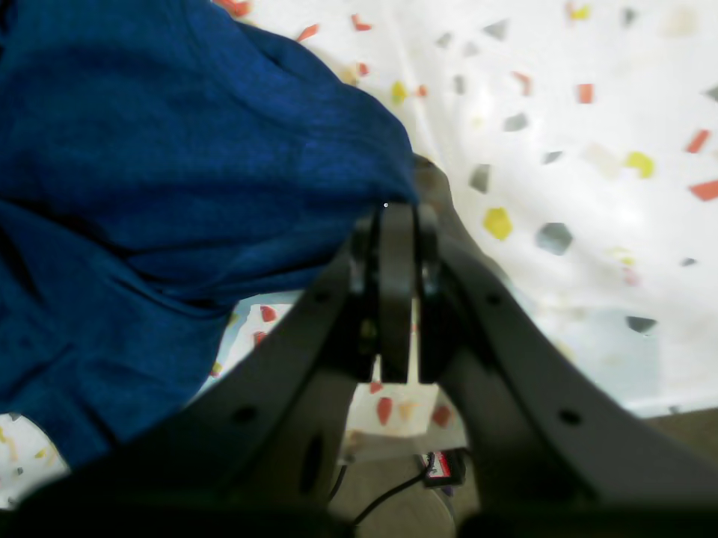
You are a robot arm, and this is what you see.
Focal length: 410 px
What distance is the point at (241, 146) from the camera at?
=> 17.2 centimetres
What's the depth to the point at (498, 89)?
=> 15.9 centimetres
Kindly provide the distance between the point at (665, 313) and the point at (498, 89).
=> 11.0 centimetres
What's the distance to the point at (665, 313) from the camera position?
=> 14.6 centimetres
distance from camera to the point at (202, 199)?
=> 18.2 centimetres
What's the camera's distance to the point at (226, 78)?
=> 17.1 centimetres
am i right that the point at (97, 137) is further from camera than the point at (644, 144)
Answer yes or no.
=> Yes
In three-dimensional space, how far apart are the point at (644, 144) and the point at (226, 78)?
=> 16.5 centimetres
